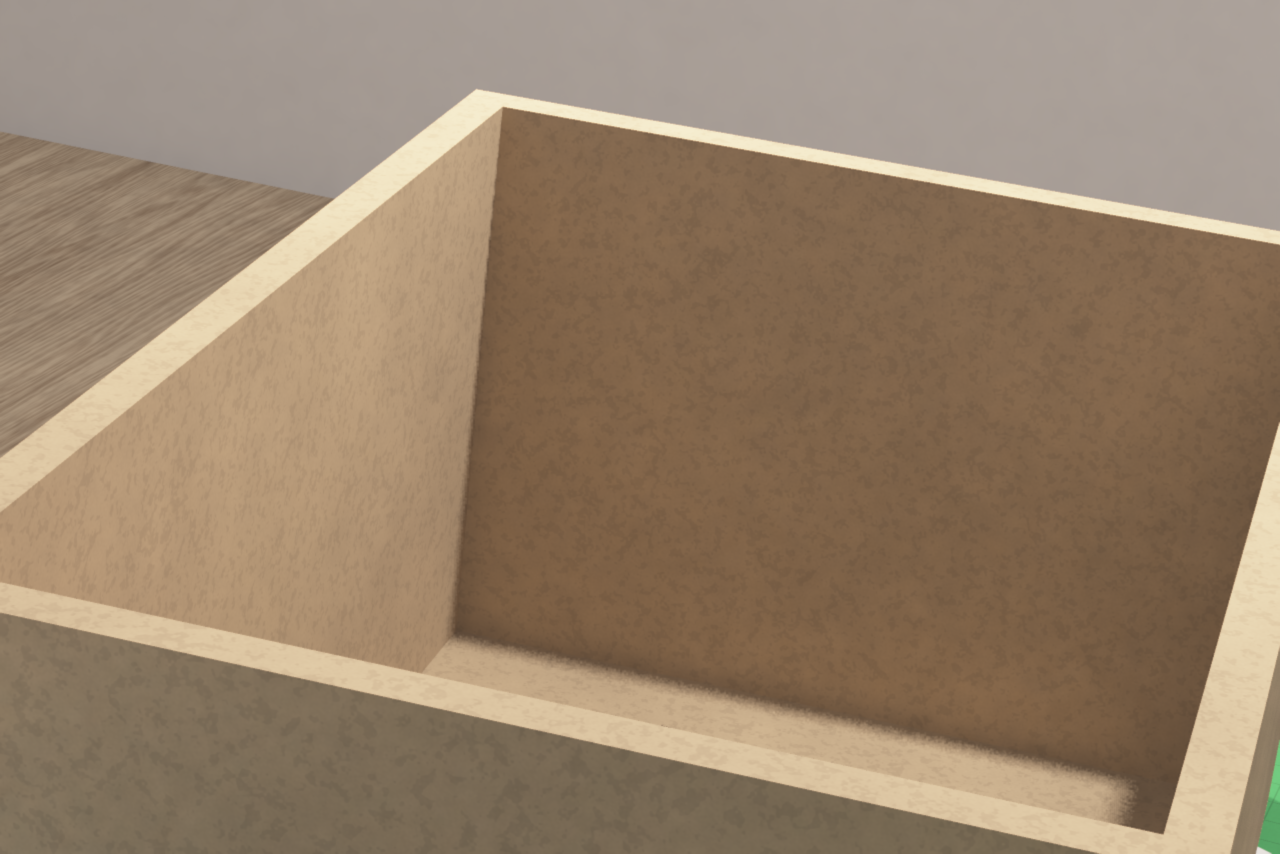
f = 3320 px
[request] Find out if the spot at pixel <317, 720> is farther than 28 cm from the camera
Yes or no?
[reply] Yes
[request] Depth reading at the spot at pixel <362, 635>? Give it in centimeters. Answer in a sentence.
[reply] It's roughly 92.0 cm from the lens.
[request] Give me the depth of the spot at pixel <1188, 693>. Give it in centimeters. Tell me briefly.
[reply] Close to 95.8 cm.
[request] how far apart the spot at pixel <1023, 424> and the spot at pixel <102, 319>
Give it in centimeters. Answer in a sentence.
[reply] It comes to 290.1 cm.
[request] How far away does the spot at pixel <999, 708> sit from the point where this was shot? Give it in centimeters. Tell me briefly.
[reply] Roughly 97.6 cm from the viewpoint.
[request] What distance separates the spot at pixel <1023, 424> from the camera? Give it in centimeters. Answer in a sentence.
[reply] I'd say 94.4 cm.
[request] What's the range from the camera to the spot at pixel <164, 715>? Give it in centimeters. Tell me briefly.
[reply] 61.5 cm or so.
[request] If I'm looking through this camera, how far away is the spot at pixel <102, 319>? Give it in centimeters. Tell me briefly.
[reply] 375.3 cm, roughly.
